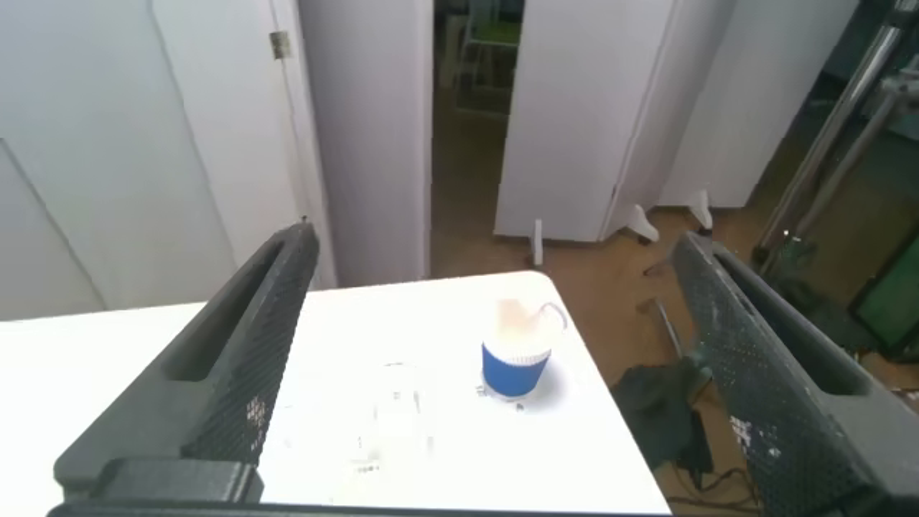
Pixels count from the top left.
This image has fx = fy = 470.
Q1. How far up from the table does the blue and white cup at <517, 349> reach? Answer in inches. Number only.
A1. 3.4

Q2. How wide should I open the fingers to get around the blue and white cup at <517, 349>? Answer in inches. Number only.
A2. 2.3

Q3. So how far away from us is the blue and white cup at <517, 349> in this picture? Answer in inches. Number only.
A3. 16.8

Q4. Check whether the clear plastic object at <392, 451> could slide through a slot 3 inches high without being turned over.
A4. yes

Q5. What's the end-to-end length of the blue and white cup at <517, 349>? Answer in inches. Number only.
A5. 3.6

